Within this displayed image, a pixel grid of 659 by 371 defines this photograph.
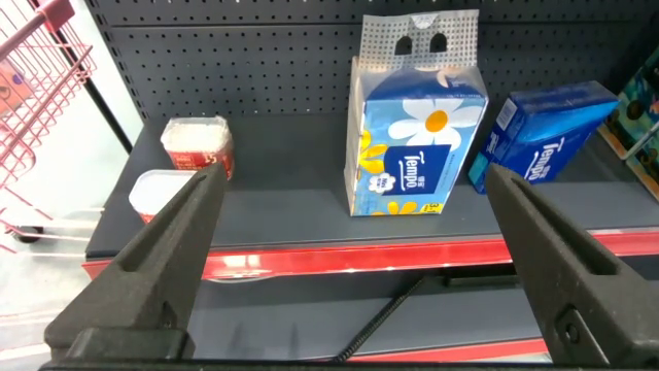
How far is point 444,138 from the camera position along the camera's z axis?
393 mm

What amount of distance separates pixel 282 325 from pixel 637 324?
808 mm

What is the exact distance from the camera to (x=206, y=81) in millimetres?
598

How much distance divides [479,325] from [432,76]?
0.683 meters

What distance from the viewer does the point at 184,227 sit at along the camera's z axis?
9.2 cm

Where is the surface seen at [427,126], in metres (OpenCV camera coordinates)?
(0.112, -0.066, 0.378)

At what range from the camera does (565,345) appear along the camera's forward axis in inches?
3.13

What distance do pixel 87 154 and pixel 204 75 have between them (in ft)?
3.045

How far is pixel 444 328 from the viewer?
0.805 metres

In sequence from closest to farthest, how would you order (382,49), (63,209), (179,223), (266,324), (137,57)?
(179,223), (382,49), (137,57), (266,324), (63,209)

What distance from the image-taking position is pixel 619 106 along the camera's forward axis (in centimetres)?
60.0

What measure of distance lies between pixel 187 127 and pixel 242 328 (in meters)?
0.511

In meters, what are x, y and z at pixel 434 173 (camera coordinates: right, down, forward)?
(0.137, -0.015, 0.436)

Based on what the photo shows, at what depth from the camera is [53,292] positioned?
35.23 inches

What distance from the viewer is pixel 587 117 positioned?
459mm

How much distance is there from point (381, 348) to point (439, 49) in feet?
2.159

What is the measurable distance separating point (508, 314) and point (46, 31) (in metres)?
1.068

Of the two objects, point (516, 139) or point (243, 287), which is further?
point (243, 287)

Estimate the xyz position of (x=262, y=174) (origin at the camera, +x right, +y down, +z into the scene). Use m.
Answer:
(-0.109, -0.017, 0.555)

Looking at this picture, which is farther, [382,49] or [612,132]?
[612,132]

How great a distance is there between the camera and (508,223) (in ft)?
0.364

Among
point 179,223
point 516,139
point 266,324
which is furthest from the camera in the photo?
point 266,324

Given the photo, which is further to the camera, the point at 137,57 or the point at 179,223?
the point at 137,57
